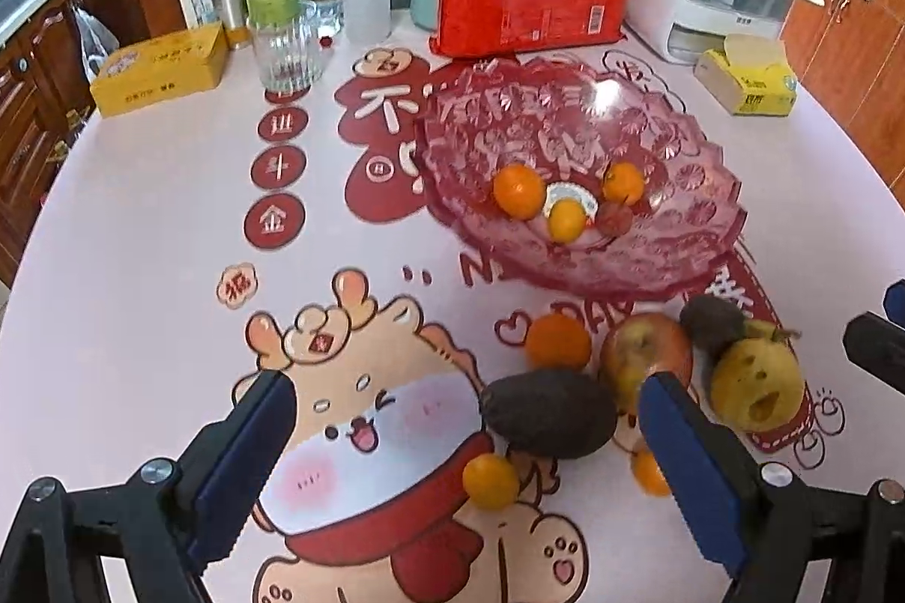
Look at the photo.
Someone sees this photo reflected in a mirror. Which half, left or right, should they look at to find the yellow box at 179,63?
right
With sorted(objs, key=lambda o: o.x), would the yellow carton at 749,80 appear before or after a detection at the image's centre column?
after
Suppose the photo fades out column by column, beginning on the left. Is the large round orange at 624,181 gone before the middle of the picture?
no
